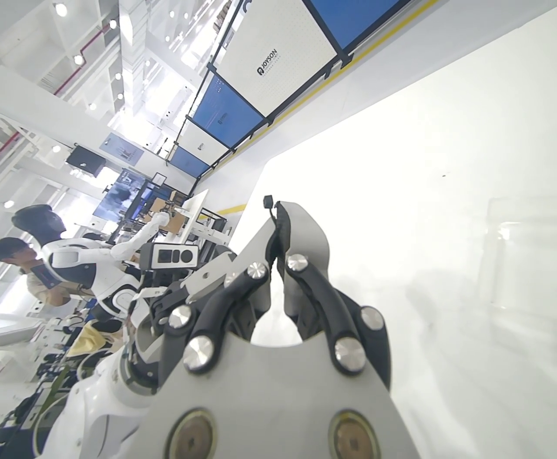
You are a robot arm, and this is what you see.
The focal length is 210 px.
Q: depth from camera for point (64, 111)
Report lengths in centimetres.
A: The camera is 355 cm from point (64, 111).
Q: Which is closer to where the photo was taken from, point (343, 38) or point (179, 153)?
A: Should be point (343, 38).
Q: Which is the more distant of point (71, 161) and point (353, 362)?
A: The more distant is point (71, 161).
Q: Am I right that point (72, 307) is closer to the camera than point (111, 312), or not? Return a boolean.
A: False
